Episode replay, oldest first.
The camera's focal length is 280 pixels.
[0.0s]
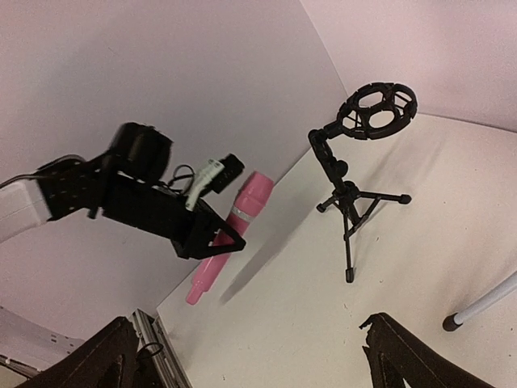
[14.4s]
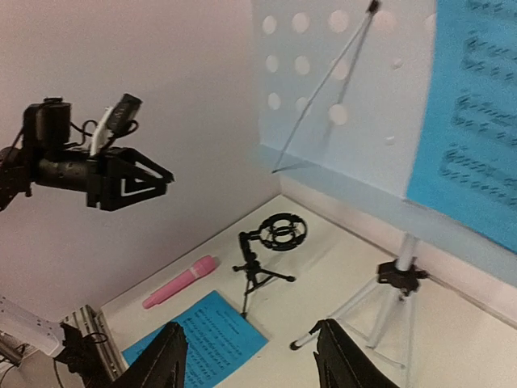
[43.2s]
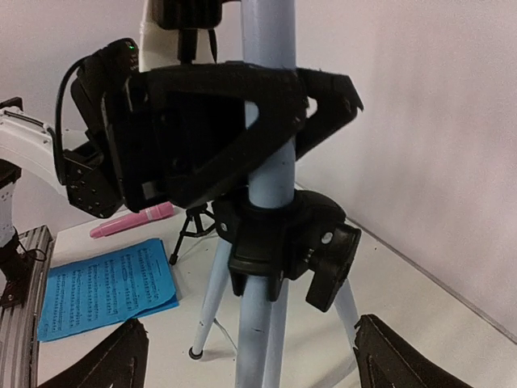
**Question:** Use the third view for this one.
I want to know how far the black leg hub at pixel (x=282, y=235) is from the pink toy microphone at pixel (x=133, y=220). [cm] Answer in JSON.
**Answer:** {"result_cm": 64}

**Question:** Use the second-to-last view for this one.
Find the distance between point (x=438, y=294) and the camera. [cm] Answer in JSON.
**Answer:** {"result_cm": 55}

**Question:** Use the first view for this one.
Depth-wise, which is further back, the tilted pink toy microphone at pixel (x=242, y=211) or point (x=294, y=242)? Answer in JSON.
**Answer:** {"result": "point (x=294, y=242)"}

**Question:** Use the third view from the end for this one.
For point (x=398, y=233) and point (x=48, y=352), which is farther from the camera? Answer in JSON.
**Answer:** {"result": "point (x=398, y=233)"}

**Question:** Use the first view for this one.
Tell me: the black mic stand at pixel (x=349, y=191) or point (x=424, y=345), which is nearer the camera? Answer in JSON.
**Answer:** {"result": "point (x=424, y=345)"}

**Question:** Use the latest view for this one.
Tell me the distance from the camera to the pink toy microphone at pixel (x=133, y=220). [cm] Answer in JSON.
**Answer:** {"result_cm": 66}

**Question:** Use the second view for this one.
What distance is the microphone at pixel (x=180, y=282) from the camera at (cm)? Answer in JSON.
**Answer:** {"result_cm": 71}

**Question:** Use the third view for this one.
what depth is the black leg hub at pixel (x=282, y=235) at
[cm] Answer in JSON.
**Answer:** {"result_cm": 10}

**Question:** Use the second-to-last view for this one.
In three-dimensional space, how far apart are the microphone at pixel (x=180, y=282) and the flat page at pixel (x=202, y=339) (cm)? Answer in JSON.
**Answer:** {"result_cm": 18}

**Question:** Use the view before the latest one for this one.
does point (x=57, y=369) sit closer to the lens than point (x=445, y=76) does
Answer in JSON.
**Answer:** {"result": false}

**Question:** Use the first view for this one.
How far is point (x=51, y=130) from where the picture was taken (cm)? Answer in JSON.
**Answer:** {"result_cm": 37}

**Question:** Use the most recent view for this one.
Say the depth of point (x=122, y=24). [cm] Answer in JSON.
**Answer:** {"result_cm": 55}

